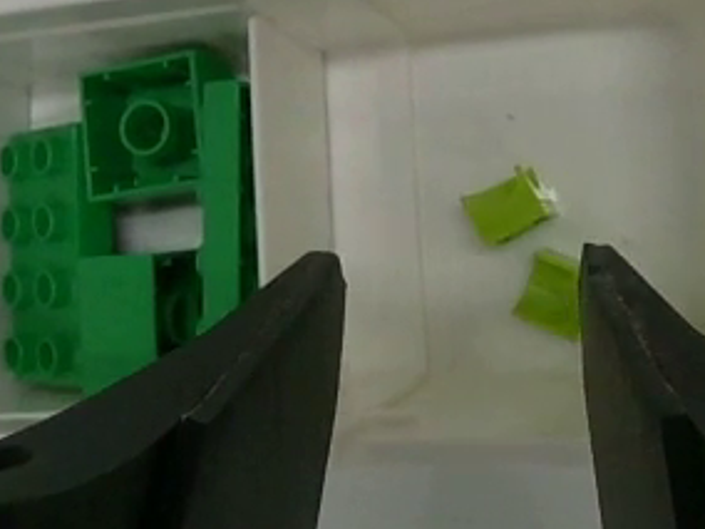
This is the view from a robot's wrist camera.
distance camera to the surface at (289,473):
113 millimetres
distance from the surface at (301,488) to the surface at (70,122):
176 millimetres
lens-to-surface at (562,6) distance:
211 millimetres
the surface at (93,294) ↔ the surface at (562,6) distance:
123 millimetres
